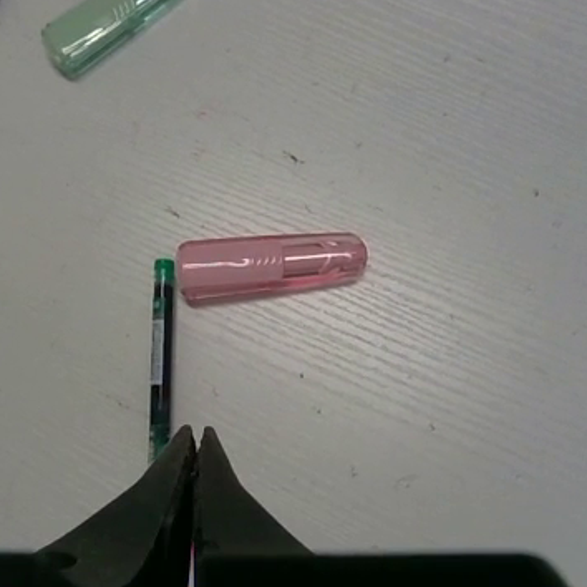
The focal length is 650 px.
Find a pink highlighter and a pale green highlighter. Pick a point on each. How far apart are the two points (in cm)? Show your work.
Pink highlighter: at (221, 269), depth ≈ 29.2 cm
Pale green highlighter: at (93, 29), depth ≈ 31.8 cm
Gap across the image ≈ 13.8 cm
Depth gap = 31.8 - 29.2 = 2.6 cm
Straight-line distance = sqrt(gap across the image^2 + depth gap^2) = sqrt(13.8^2 + 2.6^2) = 14.0 cm
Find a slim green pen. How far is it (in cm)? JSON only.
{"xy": [163, 267], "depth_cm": 30.4}
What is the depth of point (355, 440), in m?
0.286
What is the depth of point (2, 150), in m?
0.328
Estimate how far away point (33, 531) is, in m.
0.302
